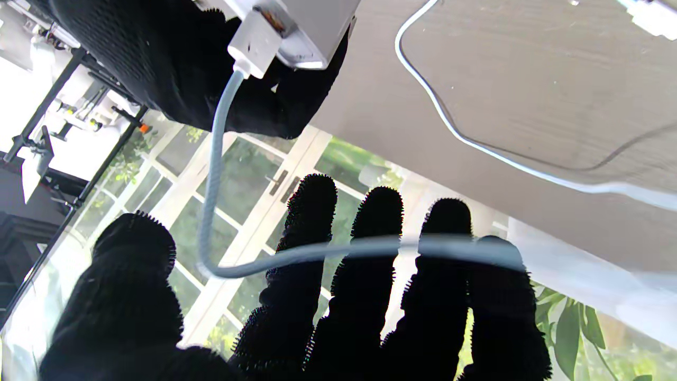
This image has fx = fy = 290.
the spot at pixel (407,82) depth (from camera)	12.5 in
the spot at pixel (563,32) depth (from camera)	6.9 in
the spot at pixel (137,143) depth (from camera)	34.4 in
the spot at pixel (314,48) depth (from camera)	4.3 in
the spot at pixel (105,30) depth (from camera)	4.4 in
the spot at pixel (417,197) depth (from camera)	22.0 in
